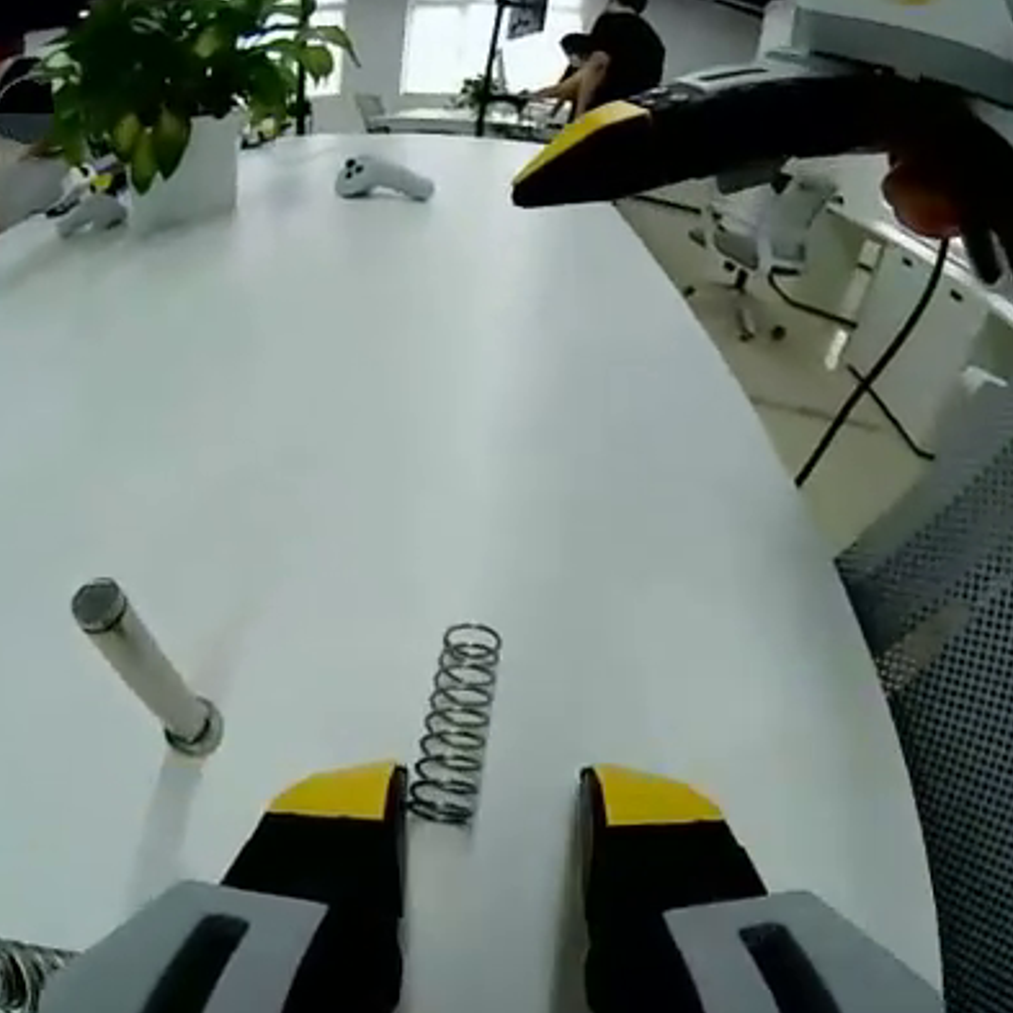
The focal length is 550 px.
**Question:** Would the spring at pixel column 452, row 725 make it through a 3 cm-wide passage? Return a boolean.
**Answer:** True

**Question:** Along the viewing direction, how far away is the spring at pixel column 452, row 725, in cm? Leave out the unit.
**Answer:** 13

